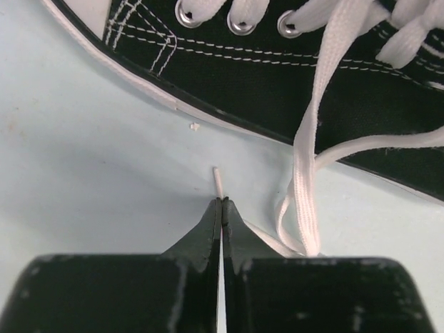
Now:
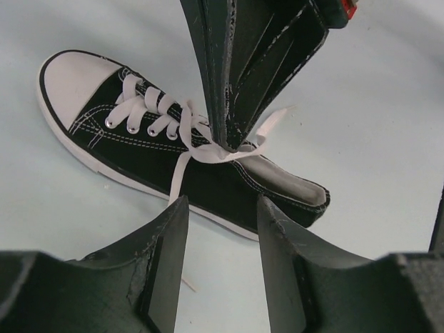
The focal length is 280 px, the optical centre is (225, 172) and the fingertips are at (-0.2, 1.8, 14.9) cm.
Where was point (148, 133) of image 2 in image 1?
[279, 32]
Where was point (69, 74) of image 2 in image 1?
out of view
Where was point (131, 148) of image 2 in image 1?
[240, 71]
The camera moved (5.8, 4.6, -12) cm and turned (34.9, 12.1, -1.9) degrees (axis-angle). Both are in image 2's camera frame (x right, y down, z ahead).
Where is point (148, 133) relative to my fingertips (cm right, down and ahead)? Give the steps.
Same point in image 1: (279, 32)
Lens distortion: small
Without the rotation = (279, 32) rotated by (-34.9, -12.1, 1.9) degrees = (217, 215)
Parallax in y = 215 − 133 = 82 px
Pixels from centre = 215 − 172 = 43 px
Depth = (focal length × move down − pixels from centre × move ahead) / parallax = (280 × 4.6 − 43 × (-12)) / 82 = (1288 − (-516)) / 82 = 1804 / 82 = 22.0 cm
Right of the camera = (x − centre x) × depth / focal length = (148 − 225) × 22.0 / 280 = -6.0 cm
Down from the camera = (y − centre y) × depth / focal length = (133 − 172) × 22.0 / 280 = -3.1 cm
From the fingertips = (right, down, depth) − fingertips = (-6.0, -3.1, 22.0) − (-0.2, 1.8, 14.9) = (-5.8, -4.9, 7.1) cm
If I closed now, would that point be between the fingertips? no
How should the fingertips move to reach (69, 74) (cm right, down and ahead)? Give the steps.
Same point in image 1: out of view, so can't triangulate
Depth ≈ 21.9 cm
Right of the camera = (x − centre x) × depth / focal length = (69 − 225) × 21.9 / 280 = -12.2 cm
Down from the camera = (y − centre y) × depth / focal length = (74 − 172) × 21.9 / 280 = -7.7 cm
From the fingertips = (right, down, depth) − fingertips = (-12.2, -7.7, 21.9) − (-0.2, 1.8, 14.9) = (-12.0, -9.5, 7.0) cm
If I closed now, would that point be between the fingertips? no
